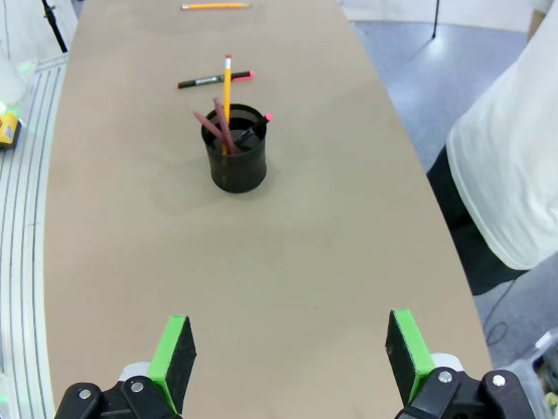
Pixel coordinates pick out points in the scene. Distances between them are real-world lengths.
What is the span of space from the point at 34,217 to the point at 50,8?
0.732 metres

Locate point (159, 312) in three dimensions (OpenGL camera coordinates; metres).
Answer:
(-0.155, -0.133, -0.443)

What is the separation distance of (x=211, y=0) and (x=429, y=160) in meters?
1.343

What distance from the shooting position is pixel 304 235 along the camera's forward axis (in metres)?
0.497

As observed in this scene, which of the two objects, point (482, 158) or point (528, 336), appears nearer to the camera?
point (482, 158)

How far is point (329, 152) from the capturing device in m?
0.555

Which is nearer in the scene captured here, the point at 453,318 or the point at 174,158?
the point at 453,318

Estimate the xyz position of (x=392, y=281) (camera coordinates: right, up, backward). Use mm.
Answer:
(153, -97, -472)

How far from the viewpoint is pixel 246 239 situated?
0.491 metres

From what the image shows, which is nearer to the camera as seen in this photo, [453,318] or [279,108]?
[453,318]

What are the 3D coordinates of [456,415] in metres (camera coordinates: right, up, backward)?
(0.051, -0.059, -0.084)

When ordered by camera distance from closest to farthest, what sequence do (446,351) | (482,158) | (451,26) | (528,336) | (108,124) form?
(446,351) < (108,124) < (482,158) < (528,336) < (451,26)

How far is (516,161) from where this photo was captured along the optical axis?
0.524 metres

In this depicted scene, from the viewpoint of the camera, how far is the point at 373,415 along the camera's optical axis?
15.55 inches

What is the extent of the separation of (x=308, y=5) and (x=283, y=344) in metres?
0.689

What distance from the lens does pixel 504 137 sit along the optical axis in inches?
21.34

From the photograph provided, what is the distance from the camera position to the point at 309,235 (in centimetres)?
49.7

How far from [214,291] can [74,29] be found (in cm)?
208.3

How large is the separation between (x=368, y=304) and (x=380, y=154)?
0.238 metres

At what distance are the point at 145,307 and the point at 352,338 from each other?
0.270 meters

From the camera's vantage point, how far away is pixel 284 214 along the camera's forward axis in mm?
509

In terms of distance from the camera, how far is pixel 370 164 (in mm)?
550

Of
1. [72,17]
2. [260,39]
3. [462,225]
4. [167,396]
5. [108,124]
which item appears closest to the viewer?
[167,396]
